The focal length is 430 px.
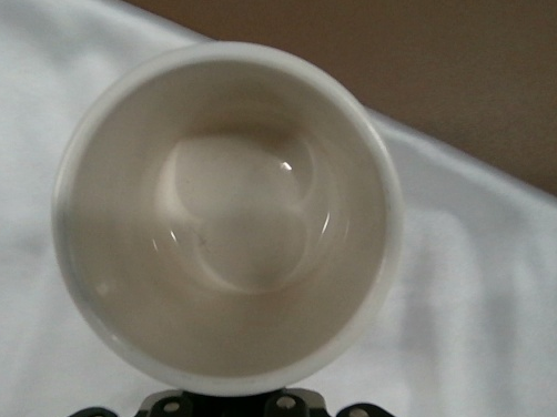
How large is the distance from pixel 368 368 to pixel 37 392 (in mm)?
180

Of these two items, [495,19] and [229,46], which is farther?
[495,19]

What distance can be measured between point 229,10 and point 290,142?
0.100 meters

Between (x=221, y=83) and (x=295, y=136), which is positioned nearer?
(x=221, y=83)

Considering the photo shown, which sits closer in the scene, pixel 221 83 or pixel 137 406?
pixel 221 83

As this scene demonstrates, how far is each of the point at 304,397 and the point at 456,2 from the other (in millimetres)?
211

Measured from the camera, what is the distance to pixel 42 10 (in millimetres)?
219

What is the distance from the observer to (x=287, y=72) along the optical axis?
5.19 inches

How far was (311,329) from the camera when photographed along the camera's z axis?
5.55 inches

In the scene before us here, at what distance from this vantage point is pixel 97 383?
0.228m

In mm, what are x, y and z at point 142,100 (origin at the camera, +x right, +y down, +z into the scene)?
(-42, -33, 131)

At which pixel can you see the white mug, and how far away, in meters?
[225, 217], 0.178 meters

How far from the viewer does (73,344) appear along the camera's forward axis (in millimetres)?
227

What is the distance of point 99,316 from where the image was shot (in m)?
0.121

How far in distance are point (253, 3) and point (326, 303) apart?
6.37 inches

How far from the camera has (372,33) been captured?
0.742 feet

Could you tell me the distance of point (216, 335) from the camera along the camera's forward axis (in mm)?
144

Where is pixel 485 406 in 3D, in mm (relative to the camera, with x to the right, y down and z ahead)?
(111, 106, 230)
